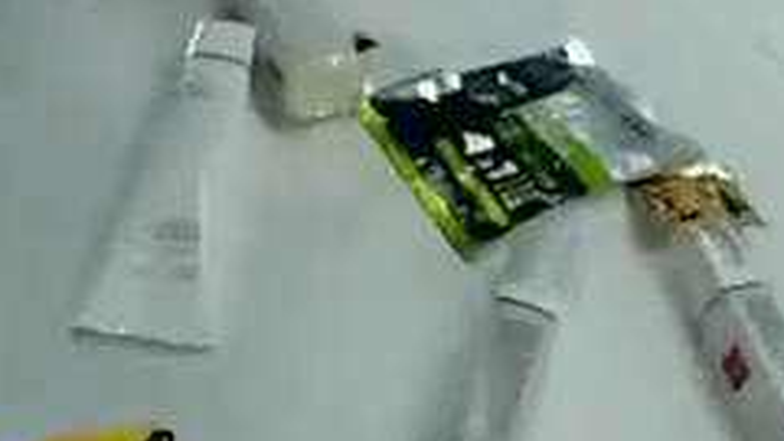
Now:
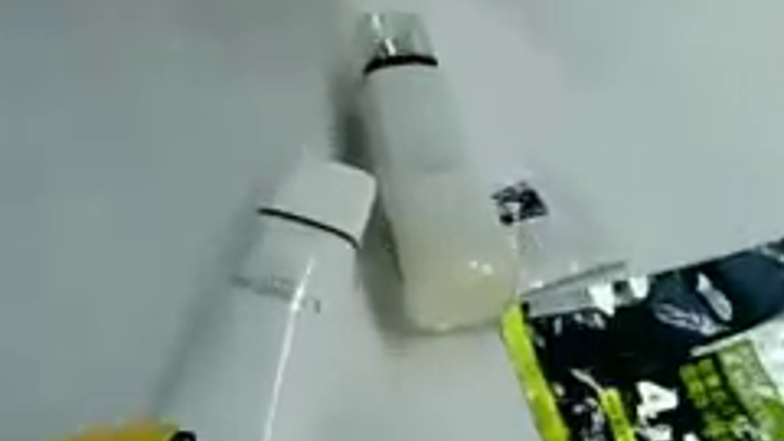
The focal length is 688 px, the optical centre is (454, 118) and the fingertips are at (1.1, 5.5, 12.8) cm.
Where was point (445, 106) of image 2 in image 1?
out of view
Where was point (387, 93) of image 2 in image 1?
out of view
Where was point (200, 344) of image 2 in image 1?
[155, 129]
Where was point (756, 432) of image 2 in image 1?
[558, 155]
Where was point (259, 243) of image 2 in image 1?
[181, 70]
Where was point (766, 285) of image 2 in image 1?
[550, 75]
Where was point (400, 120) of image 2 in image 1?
out of view
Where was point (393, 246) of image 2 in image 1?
[274, 70]
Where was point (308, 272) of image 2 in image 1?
[219, 85]
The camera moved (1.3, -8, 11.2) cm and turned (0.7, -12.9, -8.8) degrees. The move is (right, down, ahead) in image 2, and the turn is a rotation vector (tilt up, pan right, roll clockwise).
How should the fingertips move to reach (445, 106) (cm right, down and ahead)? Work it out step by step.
Match in image 1: out of view, so can't triangulate
Depth ~ 29.8 cm
Right of the camera = (x - centre x) * depth / focal length = (445 - 454) * 29.8 / 688 = -0.4 cm
Down from the camera = (y - centre y) * depth / focal length = (106 - 118) * 29.8 / 688 = -0.5 cm
Offset = (right, down, depth) - fingertips = (-0.4, -0.5, 29.8) - (1.1, 5.5, 12.8) = (-1.5, -6.0, 17.0) cm
Between the fingers? no
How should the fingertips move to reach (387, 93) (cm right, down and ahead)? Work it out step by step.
Match in image 1: out of view, so can't triangulate
Depth ~ 30.0 cm
Right of the camera = (x - centre x) * depth / focal length = (387 - 454) * 30.0 / 688 = -2.9 cm
Down from the camera = (y - centre y) * depth / focal length = (93 - 118) * 30.0 / 688 = -1.1 cm
Offset = (right, down, depth) - fingertips = (-2.9, -1.1, 30.0) - (1.1, 5.5, 12.8) = (-4.0, -6.6, 17.2) cm
Between the fingers? no
